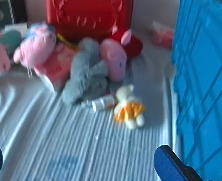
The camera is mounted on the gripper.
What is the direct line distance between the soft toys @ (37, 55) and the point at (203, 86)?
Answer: 36.3 cm
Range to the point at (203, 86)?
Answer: 24.8 cm
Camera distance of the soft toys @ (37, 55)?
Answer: 41.3 cm
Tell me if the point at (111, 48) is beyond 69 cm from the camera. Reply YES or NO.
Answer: NO
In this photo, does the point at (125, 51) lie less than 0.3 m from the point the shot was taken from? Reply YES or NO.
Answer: NO
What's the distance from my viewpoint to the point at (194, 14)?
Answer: 31.4 cm
